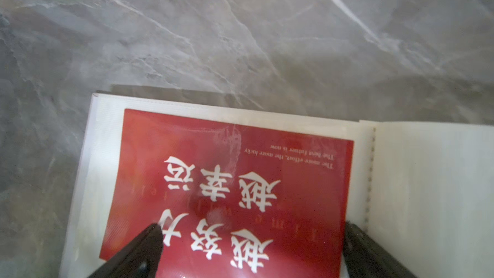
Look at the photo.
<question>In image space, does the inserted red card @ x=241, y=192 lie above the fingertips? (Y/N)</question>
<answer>Y.</answer>
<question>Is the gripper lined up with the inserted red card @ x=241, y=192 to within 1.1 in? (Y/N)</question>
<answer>Y</answer>
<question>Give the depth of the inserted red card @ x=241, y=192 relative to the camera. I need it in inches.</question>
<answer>Somewhere near 4.2 in.</answer>
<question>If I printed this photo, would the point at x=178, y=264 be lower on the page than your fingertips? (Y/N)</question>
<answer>Y.</answer>
